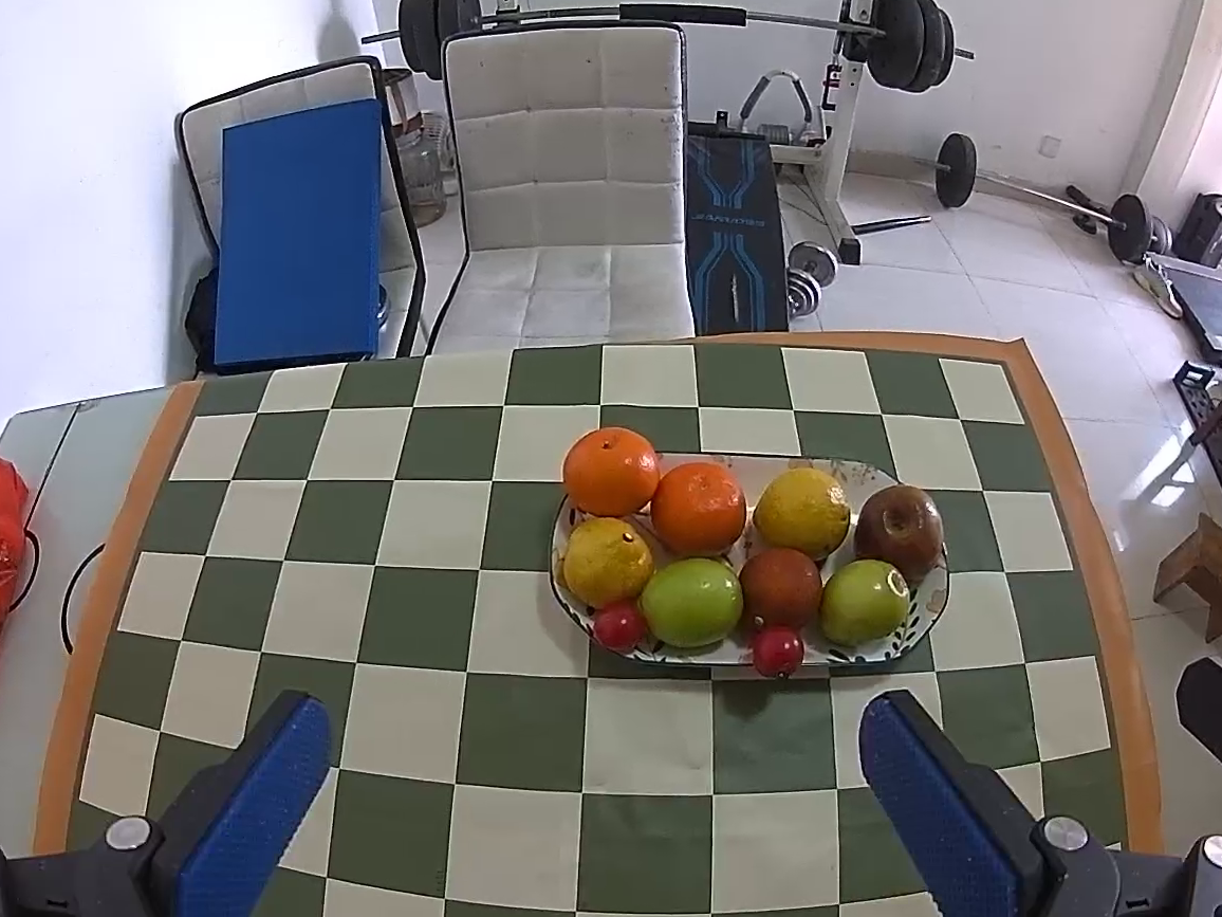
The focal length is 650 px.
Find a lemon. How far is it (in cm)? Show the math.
Pixel: (800, 510)
Edges: (761, 497), (849, 523)
Size in pixels = √((849 − 761)² + (523 − 497)²) = 92 px
Physical size ≈ 5.8 cm
Distance from the camera = focal length × physical size / size in pixels = 650 × 5.8 / 92 = 41.0 cm
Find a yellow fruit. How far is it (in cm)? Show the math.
Pixel: (607, 557)
Edges: (562, 563), (652, 563)
Size in pixels = 652 − 562 = 90 px
Physical size ≈ 5.3 cm
Distance from the camera = focal length × physical size / size in pixels = 650 × 5.3 / 90 = 38.3 cm
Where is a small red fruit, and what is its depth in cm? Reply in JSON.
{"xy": [618, 625], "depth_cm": 36.7}
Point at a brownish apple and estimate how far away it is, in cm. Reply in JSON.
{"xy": [901, 525], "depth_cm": 37.4}
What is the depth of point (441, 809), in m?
0.35
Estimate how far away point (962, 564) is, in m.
0.42
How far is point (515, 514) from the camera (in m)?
0.46
